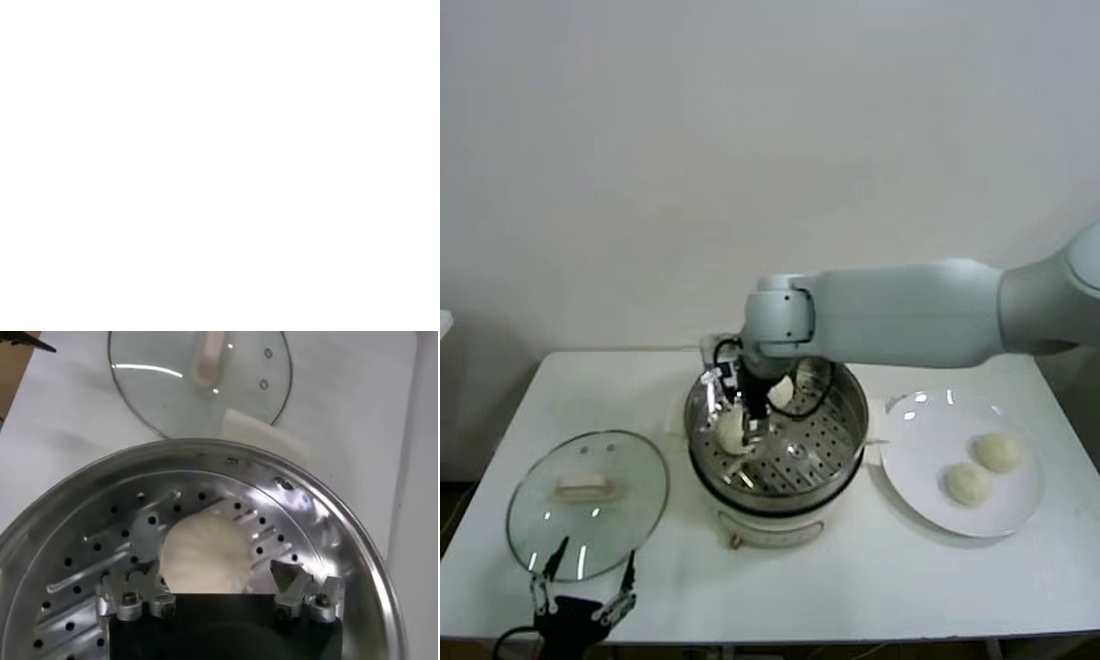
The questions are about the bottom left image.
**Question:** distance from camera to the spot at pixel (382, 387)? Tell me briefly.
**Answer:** Around 52.6 cm.

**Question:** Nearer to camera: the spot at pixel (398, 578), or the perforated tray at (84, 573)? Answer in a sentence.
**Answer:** The closer one is the perforated tray at (84, 573).

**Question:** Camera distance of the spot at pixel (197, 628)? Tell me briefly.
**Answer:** Estimated at 13.4 cm.

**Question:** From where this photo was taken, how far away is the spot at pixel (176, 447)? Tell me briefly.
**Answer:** Around 22.6 cm.

